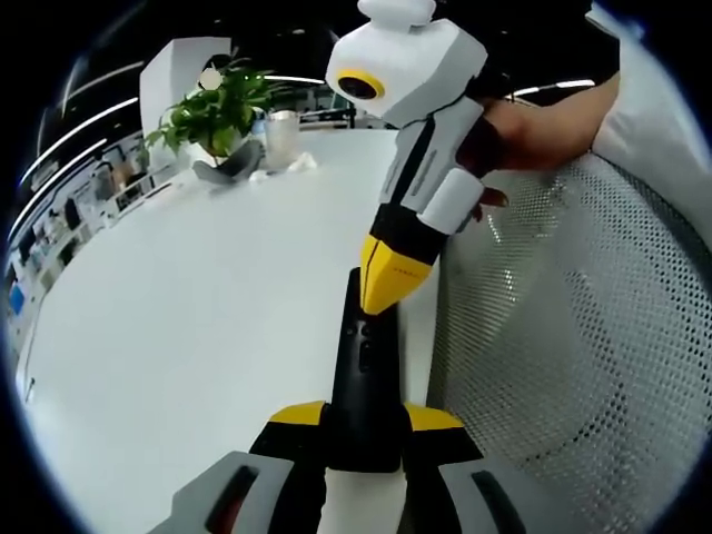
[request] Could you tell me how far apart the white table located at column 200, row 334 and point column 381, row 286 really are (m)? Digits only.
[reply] 0.153
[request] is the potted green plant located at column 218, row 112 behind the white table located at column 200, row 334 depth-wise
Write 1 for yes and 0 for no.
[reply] 1
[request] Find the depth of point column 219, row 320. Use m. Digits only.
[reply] 0.167
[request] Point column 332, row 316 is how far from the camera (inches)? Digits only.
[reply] 6.8
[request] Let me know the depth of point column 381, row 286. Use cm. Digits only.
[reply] 13.1
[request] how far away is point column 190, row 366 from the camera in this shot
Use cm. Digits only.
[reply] 13.3
